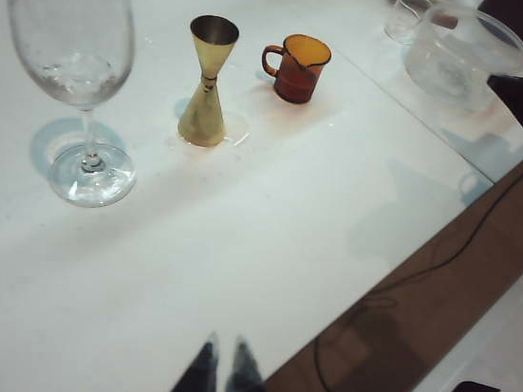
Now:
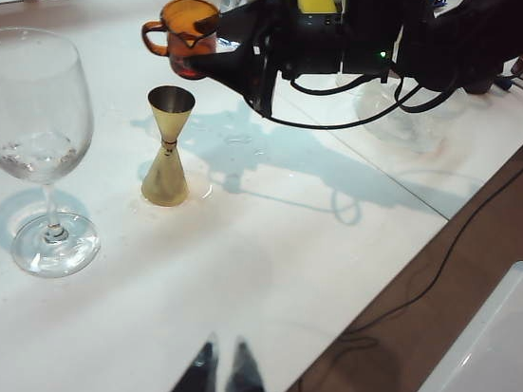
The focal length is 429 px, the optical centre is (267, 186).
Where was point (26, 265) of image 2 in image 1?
[63, 192]
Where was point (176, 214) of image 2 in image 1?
[211, 155]
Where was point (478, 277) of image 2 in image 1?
[509, 249]
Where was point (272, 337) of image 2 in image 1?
[302, 284]
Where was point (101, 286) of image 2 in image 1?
[135, 219]
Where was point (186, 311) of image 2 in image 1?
[217, 251]
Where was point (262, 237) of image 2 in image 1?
[297, 186]
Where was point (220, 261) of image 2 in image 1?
[254, 205]
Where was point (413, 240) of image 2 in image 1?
[454, 201]
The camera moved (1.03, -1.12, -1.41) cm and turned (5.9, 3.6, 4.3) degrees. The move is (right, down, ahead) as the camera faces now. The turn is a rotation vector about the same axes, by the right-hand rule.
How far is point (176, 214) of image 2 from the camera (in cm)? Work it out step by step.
Same point in image 1: (211, 155)
Lens distortion: small
With the camera's turn undone = (211, 155) rotated by (-5.9, -3.6, -4.3) degrees = (183, 204)
Shift in y = 204 - 214 = -10 px
Pixels from centre = 204 - 186 = 18 px
Depth = (focal length * move down - pixels from centre * move ahead) / shift = (429 * (-1.12) - 18 * (-1.41)) / (-10) = (-480.48 - (-25.38)) / (-10) = -455.1 / (-10) = 45.5 cm
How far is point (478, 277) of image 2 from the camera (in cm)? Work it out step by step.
Same point in image 1: (509, 249)
Lens distortion: small
With the camera's turn undone = (509, 249) rotated by (-5.9, -3.6, -4.3) degrees = (484, 275)
Shift in x = 484 - 478 = 6 px, too small to triangulate
Estimated depth ~ 149.2 cm
